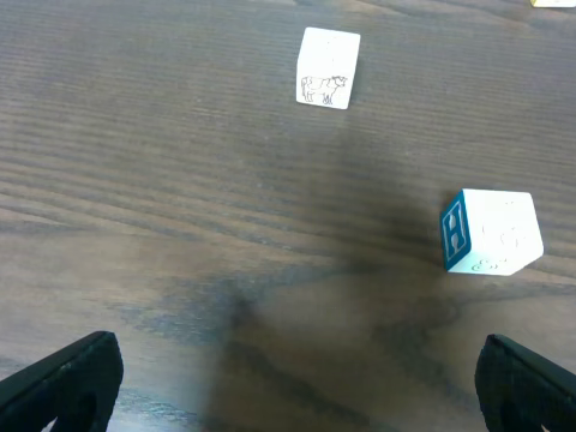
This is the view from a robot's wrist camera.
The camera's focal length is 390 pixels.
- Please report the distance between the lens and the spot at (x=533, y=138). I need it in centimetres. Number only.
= 22.2
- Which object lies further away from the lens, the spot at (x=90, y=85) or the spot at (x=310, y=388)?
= spot at (x=90, y=85)
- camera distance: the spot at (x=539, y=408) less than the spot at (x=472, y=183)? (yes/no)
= yes
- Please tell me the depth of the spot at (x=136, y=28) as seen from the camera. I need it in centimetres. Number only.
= 25.4
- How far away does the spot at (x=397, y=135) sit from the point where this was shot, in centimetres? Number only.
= 22.1
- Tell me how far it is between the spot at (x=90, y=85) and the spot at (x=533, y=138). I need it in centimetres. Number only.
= 26.3
